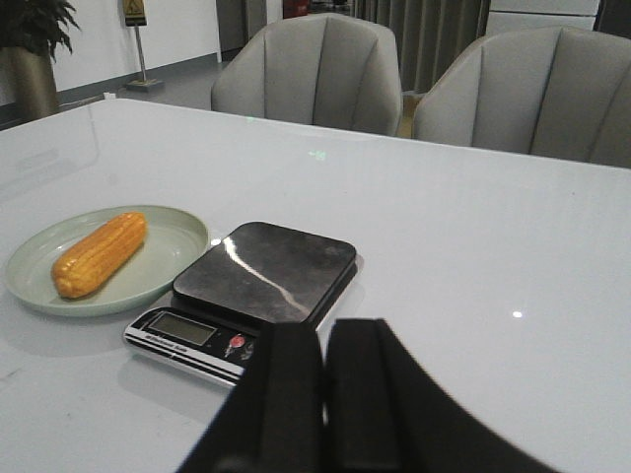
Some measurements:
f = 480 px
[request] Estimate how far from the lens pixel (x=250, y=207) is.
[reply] 65.4 cm
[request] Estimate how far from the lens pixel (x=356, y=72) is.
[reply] 117.6 cm
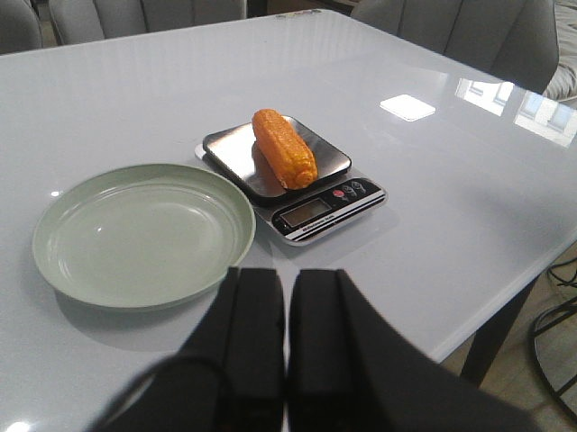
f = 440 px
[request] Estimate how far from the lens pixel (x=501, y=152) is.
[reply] 64.1 cm
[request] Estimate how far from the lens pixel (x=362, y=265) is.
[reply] 44.0 cm
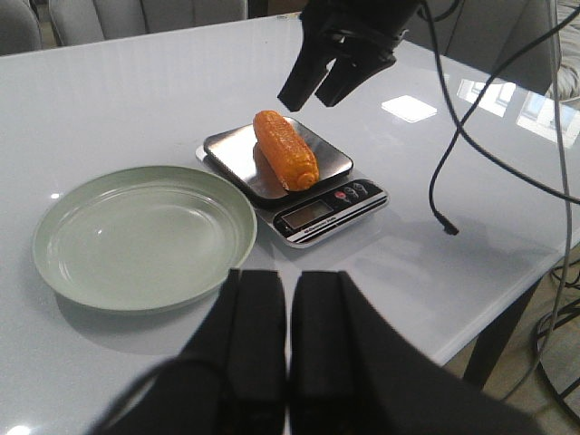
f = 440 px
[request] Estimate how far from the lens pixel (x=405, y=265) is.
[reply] 44.9 cm
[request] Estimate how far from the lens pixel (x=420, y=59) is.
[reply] 91.6 cm
